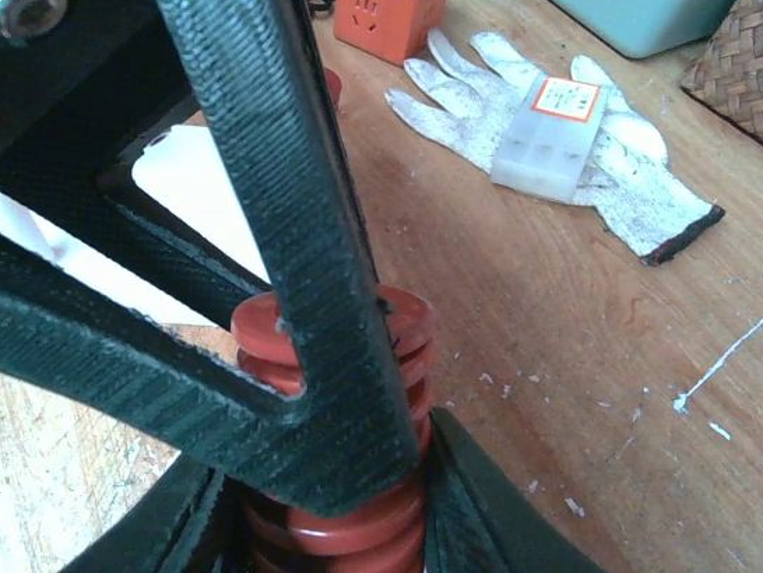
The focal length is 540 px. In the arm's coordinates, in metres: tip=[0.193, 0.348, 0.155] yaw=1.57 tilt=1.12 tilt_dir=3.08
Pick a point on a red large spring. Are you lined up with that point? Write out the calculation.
Red large spring: at (372, 547)
Going straight down, the gripper lands at: (337, 434)
Error right in the picture ≈ 0.004 m
Error up in the picture ≈ -0.019 m
Picture right, in the arm's axes = (cos(yaw), sin(yaw)) = (cos(1.57), sin(1.57)) = (0.001, 1.000)
Picture up, in the arm's axes = (-sin(yaw), cos(yaw)) = (-1.000, 0.001)
Move = error right × picture right + error up × picture up = 0.004 × (0.001, 1.000) + (-0.019) × (-1.000, 0.001) = (0.019, 0.004) m
Target = tip + move = (0.193, 0.348) + (0.019, 0.004) = (0.212, 0.352) m
Distance to move = √(0.019² + 0.004²) = 0.019 m
Lined up (within 0.02 m)? 0.019 < 0.02, so yes
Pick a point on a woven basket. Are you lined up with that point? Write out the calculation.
Woven basket: at (735, 78)
Going straight down, the gripper lands at: (337, 434)
Error right in the picture ≈ 0.274 m
Error up in the picture ≈ 0.274 m
Picture right, in the arm's axes = (cos(yaw), sin(yaw)) = (cos(1.57), sin(1.57)) = (0.001, 1.000)
Picture up, in the arm's axes = (-sin(yaw), cos(yaw)) = (-1.000, 0.001)
Move = error right × picture right + error up × picture up = 0.274 × (0.001, 1.000) + 0.274 × (-1.000, 0.001) = (-0.274, 0.274) m
Target = tip + move = (0.193, 0.348) + (-0.274, 0.274) = (-0.081, 0.622) m
Distance to move = √((-0.274)² + 0.274²) = 0.387 m
Lined up (within 0.02 m)? 0.387 ≥ 0.02, so no
